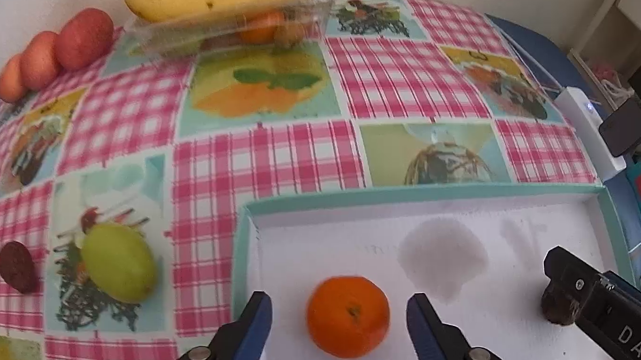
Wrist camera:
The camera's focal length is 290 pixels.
The round orange tangerine seen at (348, 311) measures 0.036 m across.
The green fruit seen at (117, 256) and the round orange tangerine seen at (348, 311) are 0.114 m apart.
